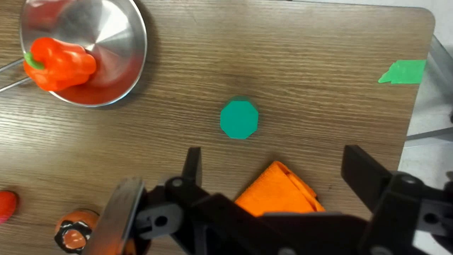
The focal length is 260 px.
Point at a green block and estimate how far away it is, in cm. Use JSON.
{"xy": [239, 120], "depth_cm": 27.3}
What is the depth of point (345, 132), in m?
0.290
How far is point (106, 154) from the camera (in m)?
0.320
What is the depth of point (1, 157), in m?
0.335
